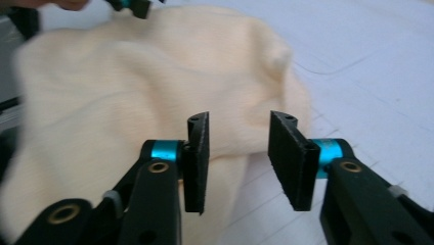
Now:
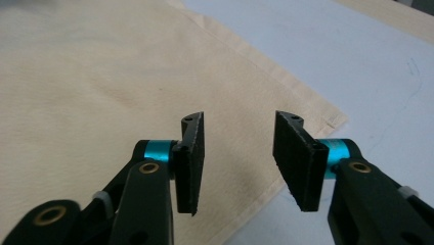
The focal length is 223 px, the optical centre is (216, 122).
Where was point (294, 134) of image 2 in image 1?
on the gripper
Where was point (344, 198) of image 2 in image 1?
on the gripper
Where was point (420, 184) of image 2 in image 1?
out of view
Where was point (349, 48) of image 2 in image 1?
out of view
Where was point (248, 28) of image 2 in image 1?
[390, 30]
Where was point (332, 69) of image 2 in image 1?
out of view
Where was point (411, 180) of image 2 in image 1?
out of view
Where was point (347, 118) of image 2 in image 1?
out of view
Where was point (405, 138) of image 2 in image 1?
out of view
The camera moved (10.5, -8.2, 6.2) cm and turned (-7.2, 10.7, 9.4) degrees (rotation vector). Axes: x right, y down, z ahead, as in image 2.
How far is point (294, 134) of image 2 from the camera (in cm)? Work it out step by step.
Match in image 1: it moves with the camera, so can't triangulate
Depth: about 8.5 cm
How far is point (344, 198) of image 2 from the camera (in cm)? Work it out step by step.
Match in image 1: it moves with the camera, so can't triangulate
Depth: about 6.3 cm
